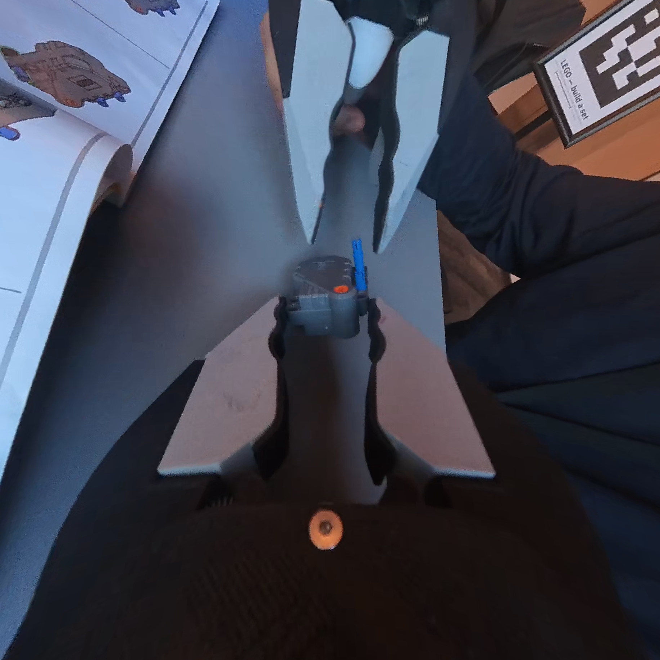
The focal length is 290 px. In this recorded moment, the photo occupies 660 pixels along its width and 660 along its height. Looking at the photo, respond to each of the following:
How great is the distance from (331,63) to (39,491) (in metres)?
0.193

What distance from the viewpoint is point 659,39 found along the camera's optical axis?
651 mm

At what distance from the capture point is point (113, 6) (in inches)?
5.91

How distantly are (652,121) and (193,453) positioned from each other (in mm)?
5322

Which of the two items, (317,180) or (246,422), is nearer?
(246,422)

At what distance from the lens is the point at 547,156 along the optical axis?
397.0cm

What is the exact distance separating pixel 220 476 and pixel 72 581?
26 millimetres

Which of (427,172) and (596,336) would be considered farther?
(427,172)

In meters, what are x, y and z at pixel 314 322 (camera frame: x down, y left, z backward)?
(-0.004, 0.007, -0.135)

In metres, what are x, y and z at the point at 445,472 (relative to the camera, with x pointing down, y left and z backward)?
(0.031, -0.025, -0.063)

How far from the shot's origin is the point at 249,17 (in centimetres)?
22.4

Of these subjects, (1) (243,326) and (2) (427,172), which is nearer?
(1) (243,326)

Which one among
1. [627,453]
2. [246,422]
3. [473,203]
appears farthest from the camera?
[473,203]

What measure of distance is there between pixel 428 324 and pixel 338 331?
0.144 metres

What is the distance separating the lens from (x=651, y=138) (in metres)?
3.186

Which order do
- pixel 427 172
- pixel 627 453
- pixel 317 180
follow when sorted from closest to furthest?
pixel 317 180, pixel 627 453, pixel 427 172

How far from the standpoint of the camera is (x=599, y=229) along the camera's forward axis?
292 mm

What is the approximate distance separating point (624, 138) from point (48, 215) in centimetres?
526.6

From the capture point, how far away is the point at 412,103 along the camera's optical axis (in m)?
0.139

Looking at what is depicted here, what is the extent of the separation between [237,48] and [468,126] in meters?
0.212

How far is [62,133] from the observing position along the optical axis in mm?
78

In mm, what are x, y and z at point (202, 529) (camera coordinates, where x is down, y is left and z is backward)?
(34, 22, -50)

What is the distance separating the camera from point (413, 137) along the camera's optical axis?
14.2 centimetres
